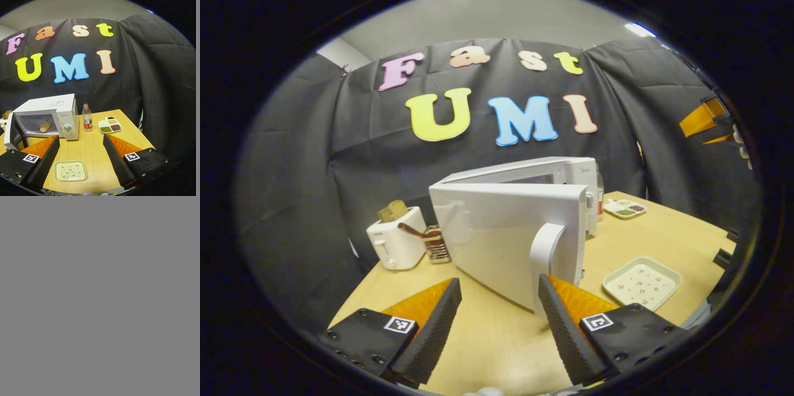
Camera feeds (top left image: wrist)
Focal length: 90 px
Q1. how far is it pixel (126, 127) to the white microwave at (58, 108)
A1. About 47.3 cm.

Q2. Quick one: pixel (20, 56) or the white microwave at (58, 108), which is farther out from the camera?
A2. Pixel (20, 56).

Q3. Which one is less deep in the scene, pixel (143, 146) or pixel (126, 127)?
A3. Pixel (143, 146).

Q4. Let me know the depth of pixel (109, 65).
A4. About 83.4 cm.

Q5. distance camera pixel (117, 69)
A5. About 85.9 cm.

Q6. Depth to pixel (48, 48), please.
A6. About 63.8 cm.

